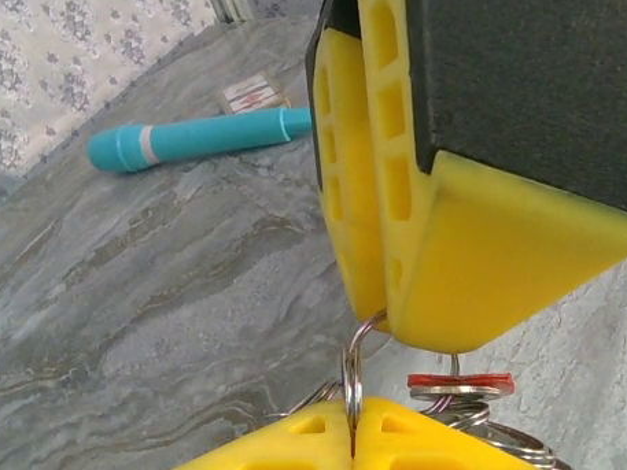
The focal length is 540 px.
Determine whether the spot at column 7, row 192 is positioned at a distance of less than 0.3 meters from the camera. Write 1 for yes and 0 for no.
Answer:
0
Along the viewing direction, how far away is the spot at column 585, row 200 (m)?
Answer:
0.069 meters.
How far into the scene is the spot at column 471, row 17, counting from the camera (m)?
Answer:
0.064 meters.
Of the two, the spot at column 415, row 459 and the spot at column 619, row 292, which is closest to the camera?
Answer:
The spot at column 415, row 459.
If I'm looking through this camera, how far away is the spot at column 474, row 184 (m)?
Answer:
0.066 meters.
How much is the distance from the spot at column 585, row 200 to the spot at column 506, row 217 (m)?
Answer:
0.011 meters.
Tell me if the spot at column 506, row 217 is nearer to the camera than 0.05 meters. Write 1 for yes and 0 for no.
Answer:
0
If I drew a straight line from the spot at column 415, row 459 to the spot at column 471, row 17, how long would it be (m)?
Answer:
0.057 meters.
